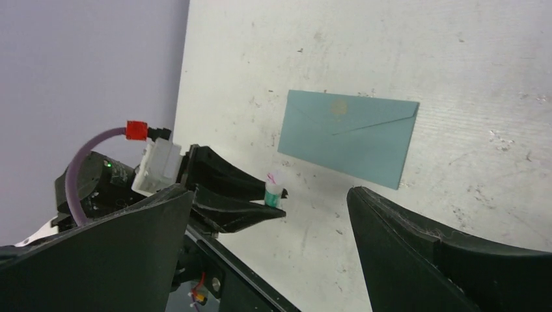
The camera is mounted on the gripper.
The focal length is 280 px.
The span of the envelope from edge to edge is 10.8 centimeters.
The envelope sits 40.8 centimeters from the camera.
